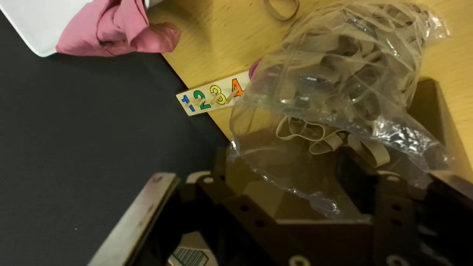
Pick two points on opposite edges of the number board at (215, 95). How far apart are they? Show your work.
Real span ≈ 5.3 cm
Edges: (211, 82), (219, 108)
Apparent span = √((219 − 211)² + (108 − 82)²) = 27 px
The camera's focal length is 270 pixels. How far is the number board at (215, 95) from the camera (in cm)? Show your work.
Distance from the camera = focal length × real span ÷ apparent span = 270 × 5.3 ÷ 27 = 53.0 cm
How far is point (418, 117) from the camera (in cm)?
29.5
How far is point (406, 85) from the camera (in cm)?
23.9
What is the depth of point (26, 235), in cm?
36.0
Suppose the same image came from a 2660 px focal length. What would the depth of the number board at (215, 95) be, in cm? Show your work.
Distance from the camera = focal length × real span ÷ apparent span = 2660 × 5.3 ÷ 27 = 522.1 cm
